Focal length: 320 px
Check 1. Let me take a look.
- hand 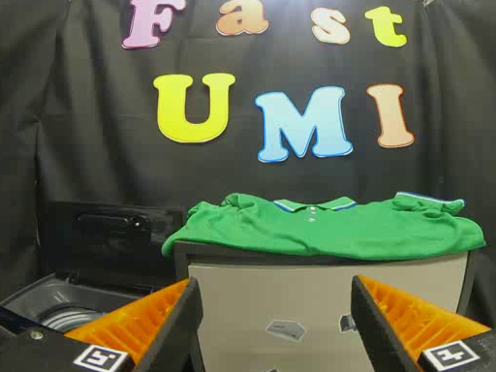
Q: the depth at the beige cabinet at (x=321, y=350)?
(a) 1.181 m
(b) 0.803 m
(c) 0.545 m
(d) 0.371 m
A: (d)
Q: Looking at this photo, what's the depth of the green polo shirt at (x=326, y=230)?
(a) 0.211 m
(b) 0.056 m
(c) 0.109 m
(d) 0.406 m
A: (d)
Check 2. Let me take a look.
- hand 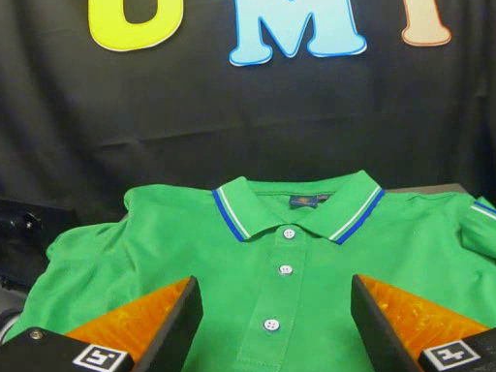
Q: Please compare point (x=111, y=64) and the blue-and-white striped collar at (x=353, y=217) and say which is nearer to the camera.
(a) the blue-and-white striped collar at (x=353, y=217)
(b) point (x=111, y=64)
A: (a)
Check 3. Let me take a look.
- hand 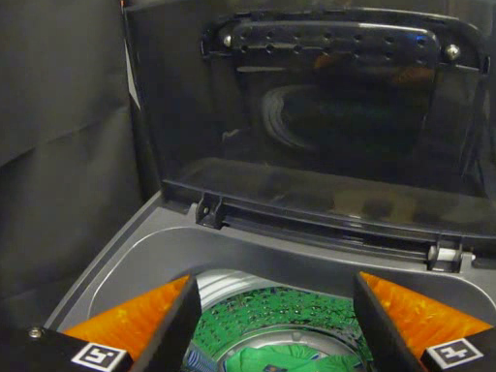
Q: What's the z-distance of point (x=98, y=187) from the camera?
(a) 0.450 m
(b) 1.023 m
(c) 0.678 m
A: (c)
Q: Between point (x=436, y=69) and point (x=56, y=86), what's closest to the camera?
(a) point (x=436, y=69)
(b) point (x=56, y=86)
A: (a)
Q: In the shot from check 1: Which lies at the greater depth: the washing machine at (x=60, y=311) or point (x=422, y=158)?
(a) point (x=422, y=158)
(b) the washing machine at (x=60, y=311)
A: (a)
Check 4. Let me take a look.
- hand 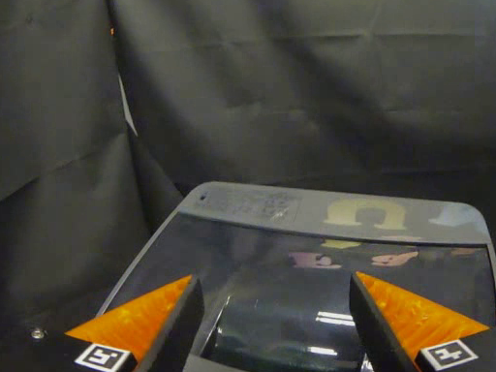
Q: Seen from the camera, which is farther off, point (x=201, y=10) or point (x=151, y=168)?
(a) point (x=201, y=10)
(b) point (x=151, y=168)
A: (b)
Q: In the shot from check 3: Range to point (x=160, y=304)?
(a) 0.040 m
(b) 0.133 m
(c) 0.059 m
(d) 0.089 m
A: (b)
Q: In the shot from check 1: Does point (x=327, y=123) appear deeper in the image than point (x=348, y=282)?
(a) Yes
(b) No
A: (a)
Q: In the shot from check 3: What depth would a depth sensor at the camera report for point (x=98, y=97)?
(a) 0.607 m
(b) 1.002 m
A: (a)
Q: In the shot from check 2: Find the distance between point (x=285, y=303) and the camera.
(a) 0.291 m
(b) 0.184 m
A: (b)
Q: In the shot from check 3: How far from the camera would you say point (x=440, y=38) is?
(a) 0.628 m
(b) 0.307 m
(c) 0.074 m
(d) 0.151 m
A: (d)
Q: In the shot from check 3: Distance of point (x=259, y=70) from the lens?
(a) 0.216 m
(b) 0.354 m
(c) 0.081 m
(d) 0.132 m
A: (a)
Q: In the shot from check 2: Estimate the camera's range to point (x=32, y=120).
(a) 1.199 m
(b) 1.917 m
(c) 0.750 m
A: (c)
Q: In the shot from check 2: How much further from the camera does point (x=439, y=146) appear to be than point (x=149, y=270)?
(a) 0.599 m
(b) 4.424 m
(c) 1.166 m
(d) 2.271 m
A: (a)
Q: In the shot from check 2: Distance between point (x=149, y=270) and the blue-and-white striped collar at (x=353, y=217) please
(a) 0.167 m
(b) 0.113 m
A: (a)
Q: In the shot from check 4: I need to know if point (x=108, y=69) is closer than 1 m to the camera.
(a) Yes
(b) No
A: (a)
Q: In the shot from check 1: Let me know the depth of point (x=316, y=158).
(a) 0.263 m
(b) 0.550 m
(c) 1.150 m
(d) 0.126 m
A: (c)
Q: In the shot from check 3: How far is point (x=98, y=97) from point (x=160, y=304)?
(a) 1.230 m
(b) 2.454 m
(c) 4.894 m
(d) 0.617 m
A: (d)
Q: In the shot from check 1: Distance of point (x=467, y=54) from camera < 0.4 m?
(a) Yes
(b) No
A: (b)
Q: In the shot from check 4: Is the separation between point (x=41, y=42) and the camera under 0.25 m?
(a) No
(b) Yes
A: (a)
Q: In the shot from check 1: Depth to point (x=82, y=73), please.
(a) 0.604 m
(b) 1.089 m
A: (b)
